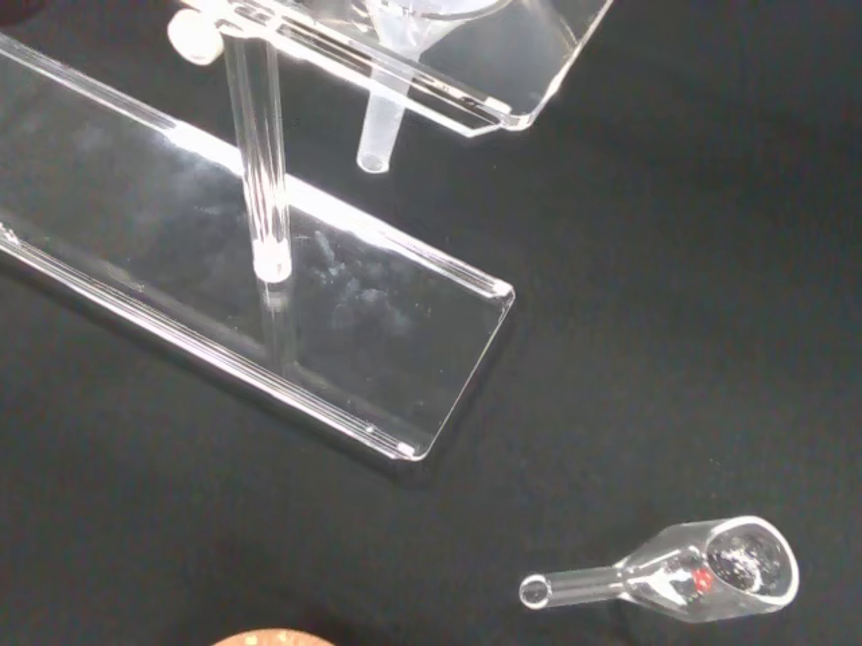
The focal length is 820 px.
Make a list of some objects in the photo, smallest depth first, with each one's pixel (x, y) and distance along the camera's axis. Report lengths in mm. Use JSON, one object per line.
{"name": "translucent plastic funnel", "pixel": [707, 571], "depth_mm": 303}
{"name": "clear acrylic stand", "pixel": [301, 296], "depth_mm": 362}

